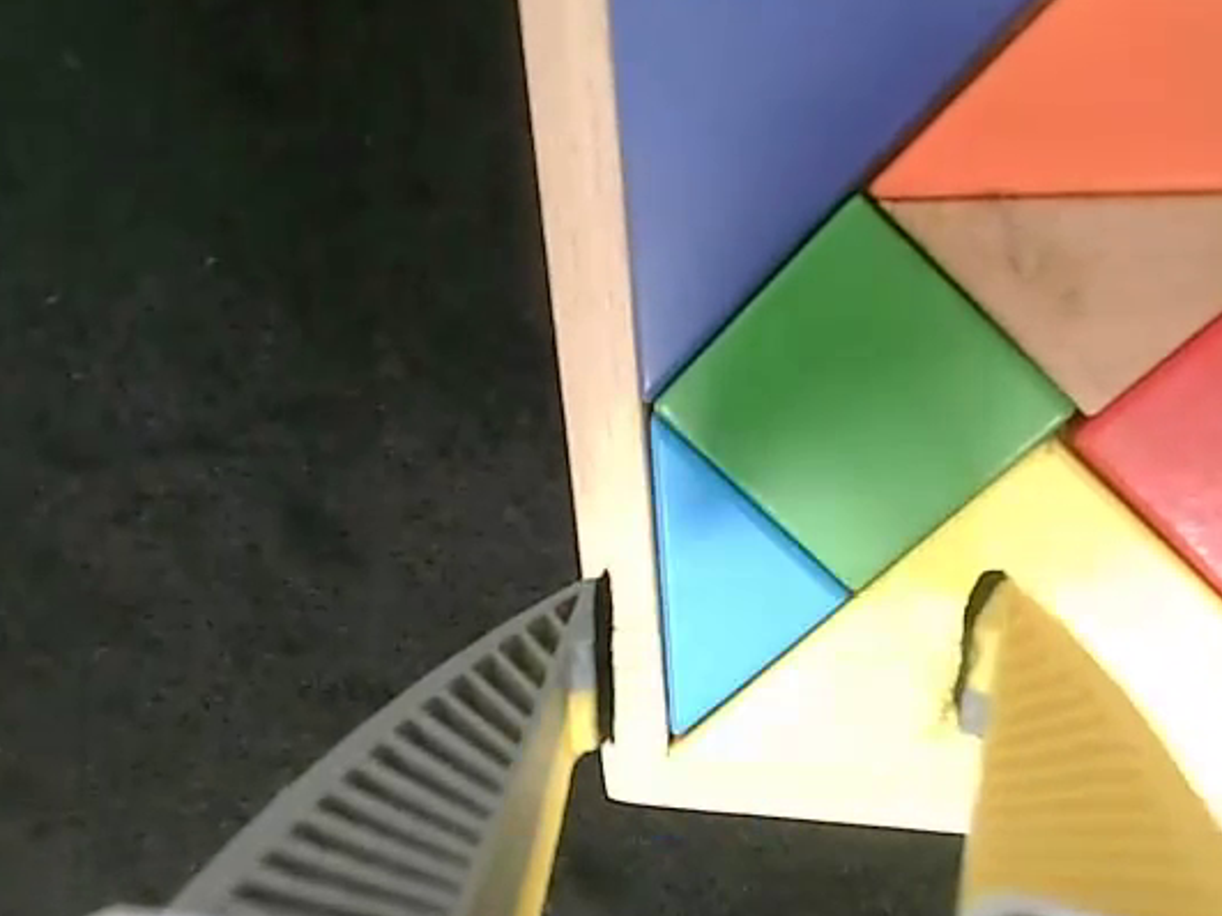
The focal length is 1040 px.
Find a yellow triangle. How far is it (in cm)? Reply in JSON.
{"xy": [919, 723], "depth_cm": 14.4}
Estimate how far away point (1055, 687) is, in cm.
10.6
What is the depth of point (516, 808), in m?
0.093
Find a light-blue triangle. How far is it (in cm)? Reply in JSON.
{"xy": [726, 569], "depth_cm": 14.0}
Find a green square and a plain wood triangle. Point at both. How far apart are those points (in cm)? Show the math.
Green square: pixel (861, 390), depth ≈ 12.5 cm
Plain wood triangle: pixel (1114, 270), depth ≈ 11.6 cm
Offset in the image plane ≈ 2.9 cm
Depth offset = 12.5 − 11.6 = 0.9 cm
Total distance = √(offset in the image plane² + depth offset²) = √(2.9² + 0.9²) = 3.0 cm
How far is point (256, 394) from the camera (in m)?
0.151
